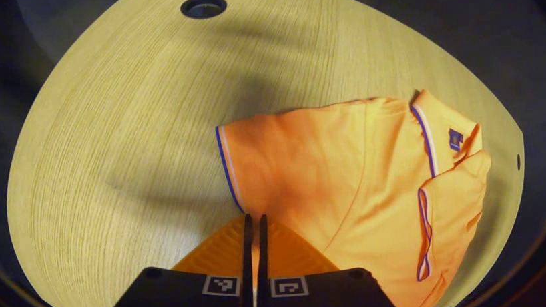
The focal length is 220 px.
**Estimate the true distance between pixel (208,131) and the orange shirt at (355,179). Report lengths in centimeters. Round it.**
15 cm

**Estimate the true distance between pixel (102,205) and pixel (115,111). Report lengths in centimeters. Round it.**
11 cm

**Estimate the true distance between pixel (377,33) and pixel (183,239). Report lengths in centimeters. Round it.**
38 cm

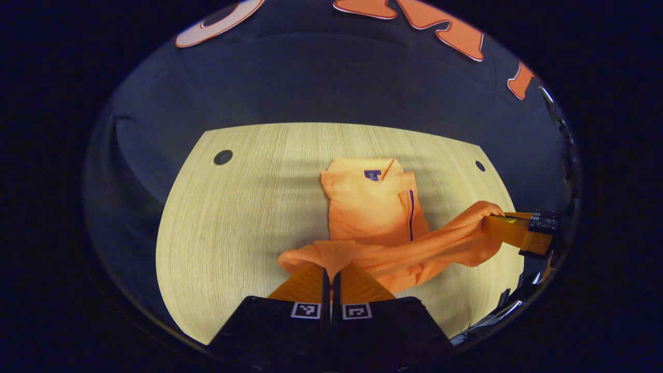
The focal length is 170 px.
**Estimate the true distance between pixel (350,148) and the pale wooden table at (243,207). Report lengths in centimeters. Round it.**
30 cm

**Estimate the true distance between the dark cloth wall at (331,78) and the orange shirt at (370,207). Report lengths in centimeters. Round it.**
33 cm

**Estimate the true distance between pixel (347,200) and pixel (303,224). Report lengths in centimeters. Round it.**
10 cm

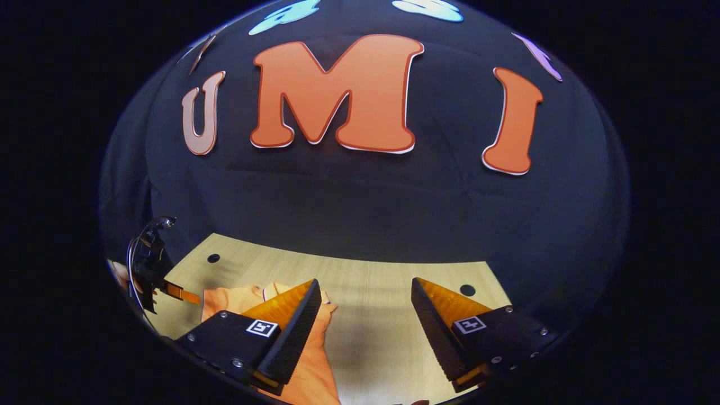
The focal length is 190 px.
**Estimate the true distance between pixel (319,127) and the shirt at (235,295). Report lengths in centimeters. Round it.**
51 cm

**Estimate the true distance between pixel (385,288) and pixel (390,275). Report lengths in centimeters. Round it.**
6 cm

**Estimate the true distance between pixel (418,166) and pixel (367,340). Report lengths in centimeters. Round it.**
44 cm

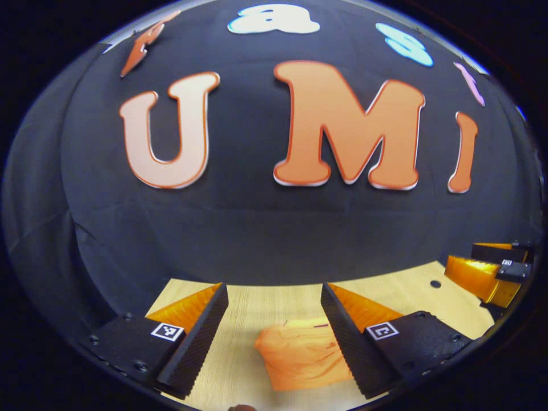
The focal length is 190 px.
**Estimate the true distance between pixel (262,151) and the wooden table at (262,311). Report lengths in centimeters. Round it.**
48 cm

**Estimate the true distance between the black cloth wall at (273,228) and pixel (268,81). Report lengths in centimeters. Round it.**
40 cm

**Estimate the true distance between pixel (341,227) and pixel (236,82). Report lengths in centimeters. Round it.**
47 cm

